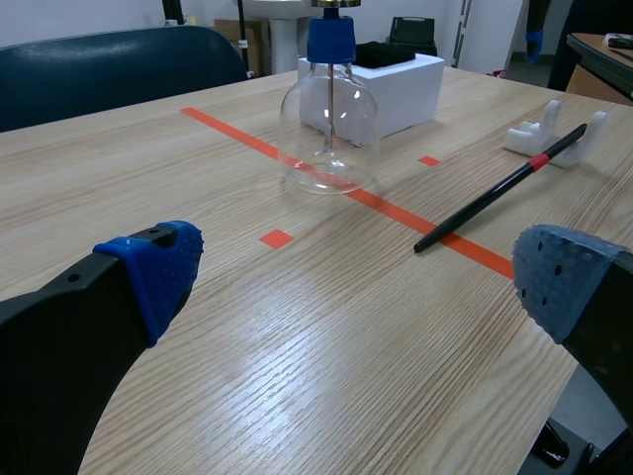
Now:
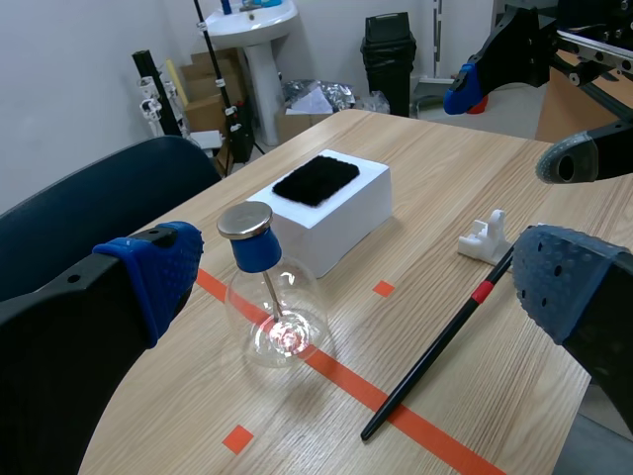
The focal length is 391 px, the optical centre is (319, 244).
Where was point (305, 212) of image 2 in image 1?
[362, 70]
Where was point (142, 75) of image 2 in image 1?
[167, 17]
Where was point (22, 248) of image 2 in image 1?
[40, 83]
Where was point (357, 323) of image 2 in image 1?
[403, 178]
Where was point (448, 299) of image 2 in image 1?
[496, 174]
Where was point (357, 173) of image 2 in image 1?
[413, 57]
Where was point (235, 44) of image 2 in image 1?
[264, 14]
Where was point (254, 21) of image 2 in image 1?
out of view
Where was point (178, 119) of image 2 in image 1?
hidden
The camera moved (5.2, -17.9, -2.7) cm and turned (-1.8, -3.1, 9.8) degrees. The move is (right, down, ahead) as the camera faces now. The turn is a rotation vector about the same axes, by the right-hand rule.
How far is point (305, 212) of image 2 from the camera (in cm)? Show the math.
Same point in image 1: (362, 70)
Lens distortion: small
Without the rotation = (362, 70) rotated by (1.8, 3.1, -9.8) degrees = (352, 47)
Shift in y = 47 − 212 = -165 px
Pixels from centre = 47 − 244 = -197 px
Depth = (focal length × move down − pixels from centre × move ahead) ÷ shift = (391 × (-17.9) − (-197) × (-2.7)) ÷ (-165) = (-6998.9 − 531.9) ÷ (-165) = -7530.8 ÷ (-165) = 45.6 cm
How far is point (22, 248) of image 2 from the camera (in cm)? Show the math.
Same point in image 1: (40, 83)
Lens distortion: small
Without the rotation = (40, 83) rotated by (1.8, 3.1, -9.8) degrees = (44, 122)
Shift in y = 122 − 248 = -126 px
Pixels from centre = 122 − 244 = -122 px
Depth = (focal length × move down − pixels from centre × move ahead) ÷ shift = (391 × (-17.9) − (-122) × (-2.7)) ÷ (-126) = (-6998.9 − 329.4) ÷ (-126) = -7328.3 ÷ (-126) = 58.2 cm
